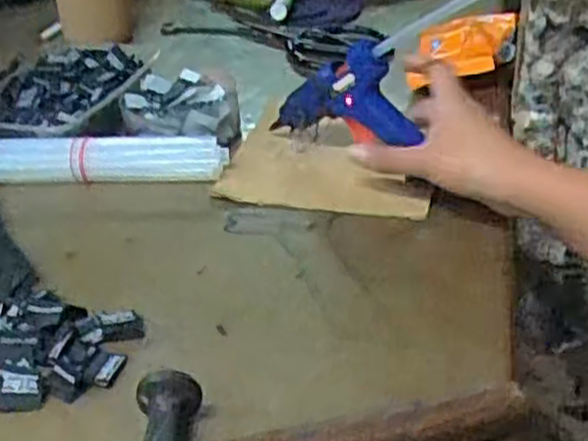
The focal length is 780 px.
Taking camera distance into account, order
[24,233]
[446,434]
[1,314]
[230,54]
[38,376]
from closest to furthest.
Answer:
[446,434] < [38,376] < [1,314] < [24,233] < [230,54]

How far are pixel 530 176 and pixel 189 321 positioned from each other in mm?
222

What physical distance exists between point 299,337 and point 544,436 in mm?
364

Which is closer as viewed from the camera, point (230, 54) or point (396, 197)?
point (396, 197)

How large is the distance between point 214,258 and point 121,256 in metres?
0.07

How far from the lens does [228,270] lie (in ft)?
1.67

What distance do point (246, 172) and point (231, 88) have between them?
0.336 feet

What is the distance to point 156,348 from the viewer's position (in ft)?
1.48

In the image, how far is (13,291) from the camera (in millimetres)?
502

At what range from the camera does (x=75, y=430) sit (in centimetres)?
40.6

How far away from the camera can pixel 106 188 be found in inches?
24.29

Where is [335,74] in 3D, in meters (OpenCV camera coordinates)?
(0.031, -0.108, 0.573)

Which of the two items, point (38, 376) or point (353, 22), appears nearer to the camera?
point (38, 376)

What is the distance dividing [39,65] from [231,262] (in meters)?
0.36

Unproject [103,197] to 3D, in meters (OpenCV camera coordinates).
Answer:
(-0.151, -0.018, 0.612)

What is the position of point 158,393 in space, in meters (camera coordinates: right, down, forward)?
(-0.067, 0.085, 0.380)

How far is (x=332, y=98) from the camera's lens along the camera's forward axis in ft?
1.92

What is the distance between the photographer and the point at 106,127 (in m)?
0.65

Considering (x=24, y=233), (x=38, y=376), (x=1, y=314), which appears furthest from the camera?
(x=24, y=233)

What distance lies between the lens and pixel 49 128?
2.058 feet

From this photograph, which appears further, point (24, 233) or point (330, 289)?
point (24, 233)

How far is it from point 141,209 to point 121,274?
0.299 feet

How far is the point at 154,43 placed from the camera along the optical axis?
0.91m
